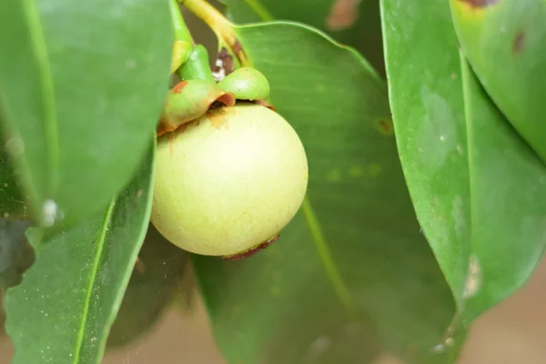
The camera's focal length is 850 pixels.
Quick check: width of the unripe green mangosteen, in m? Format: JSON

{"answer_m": 0.051}

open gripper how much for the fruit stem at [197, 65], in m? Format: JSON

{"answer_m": 0.009}

